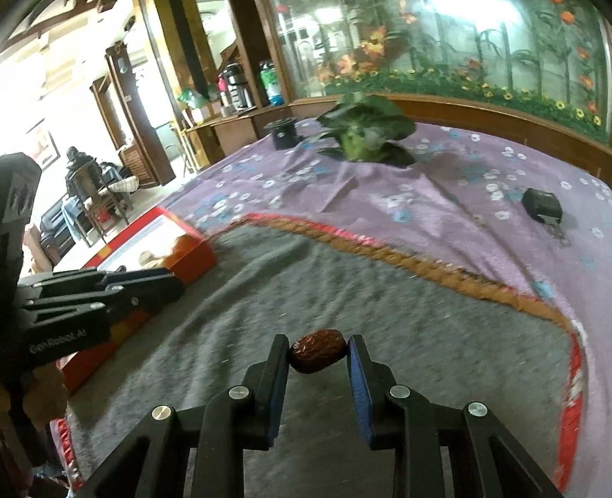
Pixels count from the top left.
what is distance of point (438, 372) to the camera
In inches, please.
5.3
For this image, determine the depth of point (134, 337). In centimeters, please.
21.1
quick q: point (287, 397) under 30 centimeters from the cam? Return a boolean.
True
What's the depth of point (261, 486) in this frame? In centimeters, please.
10.2
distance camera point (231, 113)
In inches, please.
63.8
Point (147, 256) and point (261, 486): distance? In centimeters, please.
30.0
